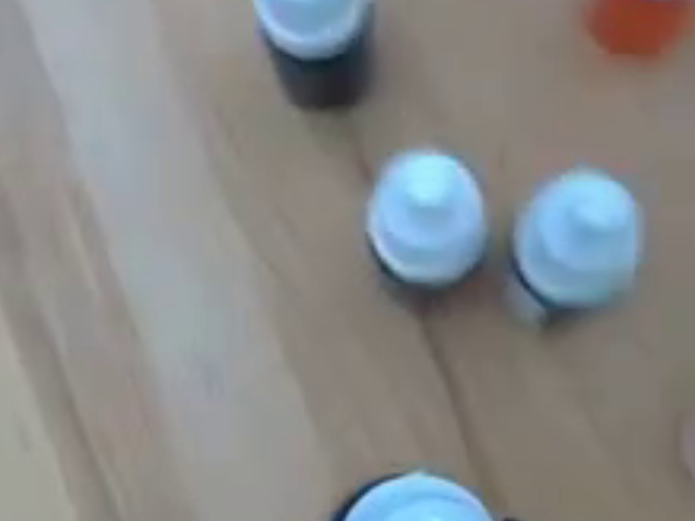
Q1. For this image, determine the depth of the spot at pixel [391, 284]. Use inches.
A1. Its depth is about 7.5 inches.

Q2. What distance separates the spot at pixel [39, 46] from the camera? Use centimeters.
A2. I'd estimate 20.5 centimeters.

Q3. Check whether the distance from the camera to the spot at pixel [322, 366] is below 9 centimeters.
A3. No

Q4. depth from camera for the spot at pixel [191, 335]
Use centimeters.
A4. Close to 19.0 centimeters.

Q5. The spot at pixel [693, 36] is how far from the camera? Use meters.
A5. 0.195 meters.

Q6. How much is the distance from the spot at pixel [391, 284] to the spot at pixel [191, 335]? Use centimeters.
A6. Roughly 3.8 centimeters in a straight line.

